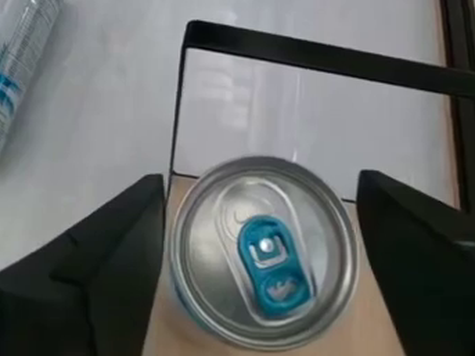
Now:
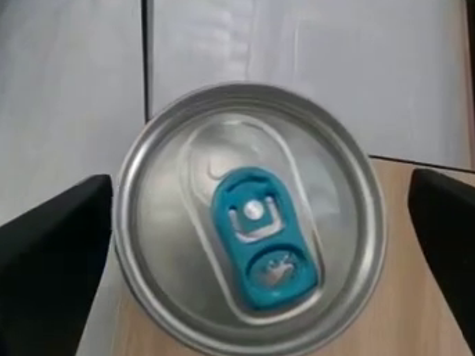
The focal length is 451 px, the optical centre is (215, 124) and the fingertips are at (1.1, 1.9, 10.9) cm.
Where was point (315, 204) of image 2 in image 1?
[308, 241]
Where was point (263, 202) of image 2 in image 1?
[273, 240]
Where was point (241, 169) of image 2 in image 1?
[258, 216]
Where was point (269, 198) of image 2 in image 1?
[277, 237]
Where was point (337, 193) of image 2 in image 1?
[324, 233]
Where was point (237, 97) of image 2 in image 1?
[254, 165]
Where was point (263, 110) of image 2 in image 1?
[273, 174]
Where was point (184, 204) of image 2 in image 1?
[218, 240]
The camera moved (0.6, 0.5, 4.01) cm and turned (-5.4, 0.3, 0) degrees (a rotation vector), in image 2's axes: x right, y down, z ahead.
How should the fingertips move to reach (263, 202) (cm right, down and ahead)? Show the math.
In image 1: (273, 240)
Lens distortion: small
Corrected for the turn = (273, 240) rotated by (5.4, -0.3, 0) degrees = (269, 196)
Disparity in x = 269 - 263 = 6 px, too small to triangulate
Depth by eye ≈ 9.0 cm
Right of the camera = (x - centre x) × depth / focal length = (263 - 215) × 9.0 / 451 = 1.0 cm
Down from the camera = (y - centre y) × depth / focal length = (202 - 124) × 9.0 / 451 = 1.6 cm
From the fingertips = (right, down, depth) - fingertips = (1.0, 1.6, 9.0) - (1.1, 1.9, 10.9) = (-0.1, -0.3, -1.9) cm
Is that point where the fingertips would close? yes
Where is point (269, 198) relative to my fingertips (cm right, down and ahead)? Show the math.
In image 1: (277, 237)
Lens distortion: small
Corrected for the turn = (277, 237) rotated by (5.4, -0.3, 0) degrees = (273, 193)
Disparity in y = 193 - 198 = -5 px, too small to triangulate
Depth by eye ≈ 9.1 cm
Right of the camera = (x - centre x) × depth / focal length = (269 - 215) × 9.1 / 451 = 1.1 cm
Down from the camera = (y - centre y) × depth / focal length = (198 - 124) × 9.1 / 451 = 1.5 cm
From the fingertips = (right, down, depth) - fingertips = (1.1, 1.5, 9.1) - (1.1, 1.9, 10.9) = (0.0, -0.4, -1.8) cm
Is that point where the fingertips would close? yes
